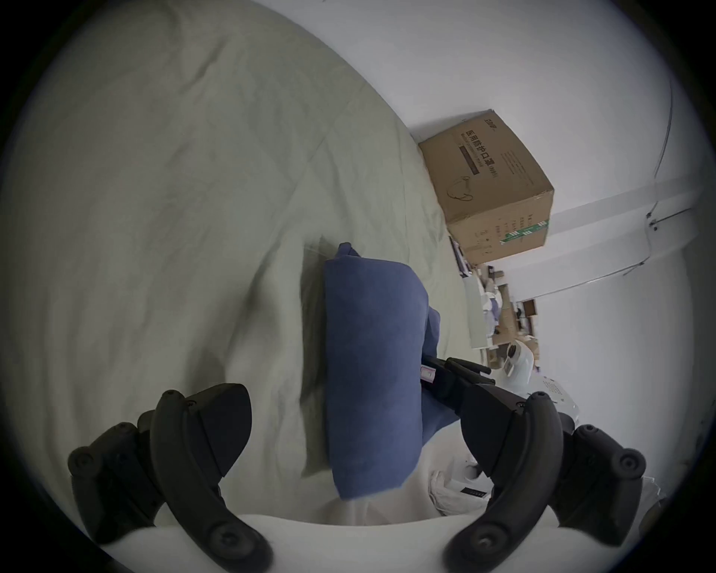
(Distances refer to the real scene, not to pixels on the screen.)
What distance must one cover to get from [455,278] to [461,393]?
0.528 metres

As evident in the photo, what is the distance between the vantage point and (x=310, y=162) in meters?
0.203

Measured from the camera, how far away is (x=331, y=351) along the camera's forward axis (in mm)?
148

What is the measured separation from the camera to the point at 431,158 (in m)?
0.917

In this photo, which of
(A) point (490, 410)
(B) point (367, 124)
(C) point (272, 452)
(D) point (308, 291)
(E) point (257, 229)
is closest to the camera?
(A) point (490, 410)

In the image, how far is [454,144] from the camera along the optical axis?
0.841 m

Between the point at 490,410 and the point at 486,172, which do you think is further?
the point at 486,172

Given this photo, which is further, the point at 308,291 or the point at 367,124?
the point at 367,124

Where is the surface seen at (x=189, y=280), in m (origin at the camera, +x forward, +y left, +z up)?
(0.093, 0.094, 0.004)

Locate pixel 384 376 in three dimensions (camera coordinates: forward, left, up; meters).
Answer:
(0.136, -0.018, -0.061)

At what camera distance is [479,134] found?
754mm

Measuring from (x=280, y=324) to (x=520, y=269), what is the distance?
10.979 feet

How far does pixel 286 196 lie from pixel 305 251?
5.2 centimetres

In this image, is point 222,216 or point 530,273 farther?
point 530,273

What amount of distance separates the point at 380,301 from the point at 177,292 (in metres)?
0.128

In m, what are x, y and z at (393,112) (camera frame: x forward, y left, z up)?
(0.743, -0.159, 0.799)

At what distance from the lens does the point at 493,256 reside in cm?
103.1

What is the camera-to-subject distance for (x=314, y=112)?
236 millimetres

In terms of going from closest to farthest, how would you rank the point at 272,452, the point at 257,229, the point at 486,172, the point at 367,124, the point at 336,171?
the point at 272,452
the point at 257,229
the point at 336,171
the point at 367,124
the point at 486,172

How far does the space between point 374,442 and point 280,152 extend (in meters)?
0.259

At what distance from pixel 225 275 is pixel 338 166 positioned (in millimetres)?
207

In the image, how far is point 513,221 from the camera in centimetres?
72.2

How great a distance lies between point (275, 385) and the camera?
0.121 m
